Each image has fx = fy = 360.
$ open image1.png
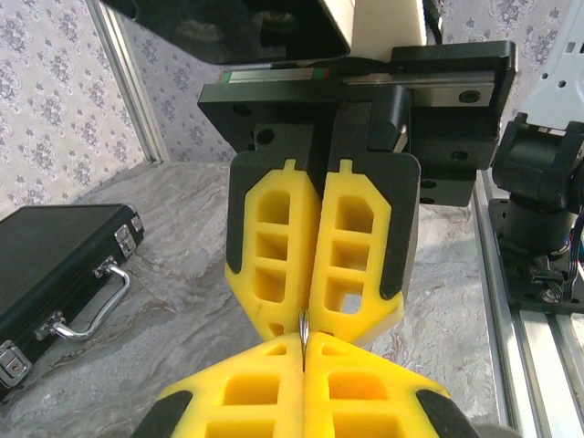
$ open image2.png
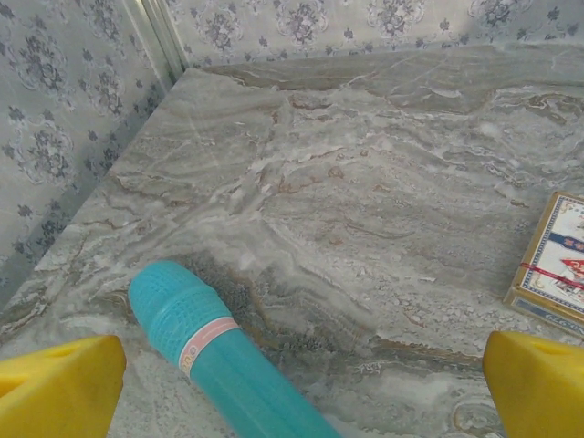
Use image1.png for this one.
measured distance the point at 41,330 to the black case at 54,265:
2.9 inches
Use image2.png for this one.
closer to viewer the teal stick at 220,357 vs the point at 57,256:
the teal stick at 220,357
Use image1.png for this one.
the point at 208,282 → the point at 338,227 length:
14.4 inches
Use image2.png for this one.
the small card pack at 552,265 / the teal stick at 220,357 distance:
7.4 inches
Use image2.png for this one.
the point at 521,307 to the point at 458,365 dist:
1.9 inches
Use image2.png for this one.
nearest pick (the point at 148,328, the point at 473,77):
the point at 148,328
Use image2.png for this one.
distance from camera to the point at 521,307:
7.8 inches
